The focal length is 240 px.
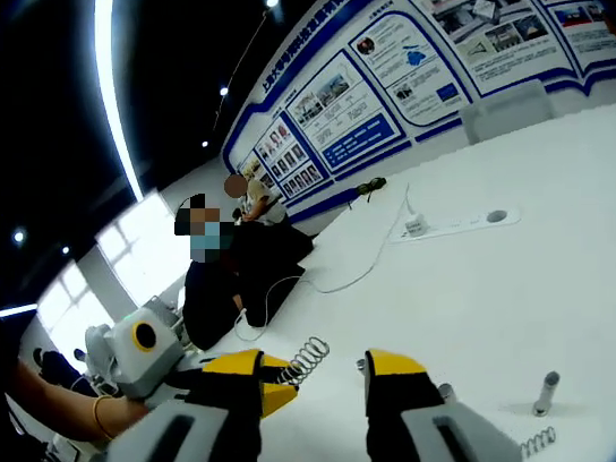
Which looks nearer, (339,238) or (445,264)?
(445,264)

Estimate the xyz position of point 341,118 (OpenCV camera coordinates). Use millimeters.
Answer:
(355, -1231, 2374)

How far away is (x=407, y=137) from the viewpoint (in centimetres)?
202.2

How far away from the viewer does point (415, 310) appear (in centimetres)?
28.6

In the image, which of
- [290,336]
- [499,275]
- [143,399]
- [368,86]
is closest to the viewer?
[143,399]

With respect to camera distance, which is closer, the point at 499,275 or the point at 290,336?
the point at 499,275

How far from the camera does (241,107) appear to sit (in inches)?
130.50

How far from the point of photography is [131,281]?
362.3cm

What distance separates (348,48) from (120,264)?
500.1 centimetres

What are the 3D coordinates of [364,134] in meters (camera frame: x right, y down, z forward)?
(0.583, -1.026, 2.319)

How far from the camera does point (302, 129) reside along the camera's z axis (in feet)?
9.323

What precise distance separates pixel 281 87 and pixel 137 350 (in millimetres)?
3115

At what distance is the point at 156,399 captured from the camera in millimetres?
128

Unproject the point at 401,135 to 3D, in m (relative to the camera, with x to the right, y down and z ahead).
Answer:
(0.894, -0.935, 2.050)

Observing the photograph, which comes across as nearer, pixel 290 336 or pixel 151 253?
pixel 290 336

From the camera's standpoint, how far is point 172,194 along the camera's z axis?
424.7 centimetres

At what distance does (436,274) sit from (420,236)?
14.1 centimetres

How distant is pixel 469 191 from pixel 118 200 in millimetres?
5175

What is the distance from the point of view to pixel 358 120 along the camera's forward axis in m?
2.264

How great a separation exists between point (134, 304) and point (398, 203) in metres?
4.888

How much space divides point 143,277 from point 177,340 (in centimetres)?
476.2

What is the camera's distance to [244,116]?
11.172 ft

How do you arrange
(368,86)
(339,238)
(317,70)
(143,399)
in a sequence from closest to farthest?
(143,399), (339,238), (368,86), (317,70)
